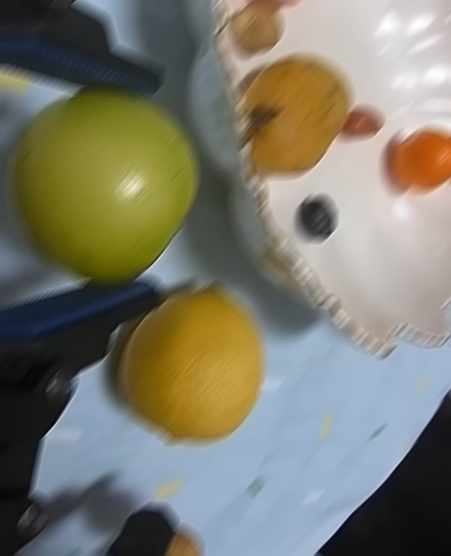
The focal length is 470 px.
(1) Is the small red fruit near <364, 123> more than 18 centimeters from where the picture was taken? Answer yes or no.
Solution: Yes
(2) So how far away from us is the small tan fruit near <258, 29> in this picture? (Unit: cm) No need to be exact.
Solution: 19 centimeters
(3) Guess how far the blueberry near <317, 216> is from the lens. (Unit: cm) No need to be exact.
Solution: 24 centimeters
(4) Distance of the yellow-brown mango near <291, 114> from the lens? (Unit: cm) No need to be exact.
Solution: 18 centimeters
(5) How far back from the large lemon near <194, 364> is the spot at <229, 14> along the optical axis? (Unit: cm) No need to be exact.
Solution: 3 centimeters
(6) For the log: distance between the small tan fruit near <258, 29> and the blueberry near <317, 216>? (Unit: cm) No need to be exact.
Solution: 10 centimeters
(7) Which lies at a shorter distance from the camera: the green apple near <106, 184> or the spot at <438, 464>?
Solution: The green apple near <106, 184>
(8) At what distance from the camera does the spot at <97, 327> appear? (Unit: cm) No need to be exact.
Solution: 9 centimeters
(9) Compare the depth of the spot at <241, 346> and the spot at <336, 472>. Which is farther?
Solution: The spot at <336, 472>
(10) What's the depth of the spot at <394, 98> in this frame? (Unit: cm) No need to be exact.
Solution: 29 centimeters
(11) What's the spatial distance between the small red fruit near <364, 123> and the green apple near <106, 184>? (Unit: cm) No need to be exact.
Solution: 20 centimeters
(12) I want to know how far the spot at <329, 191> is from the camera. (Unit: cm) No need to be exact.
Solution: 26 centimeters
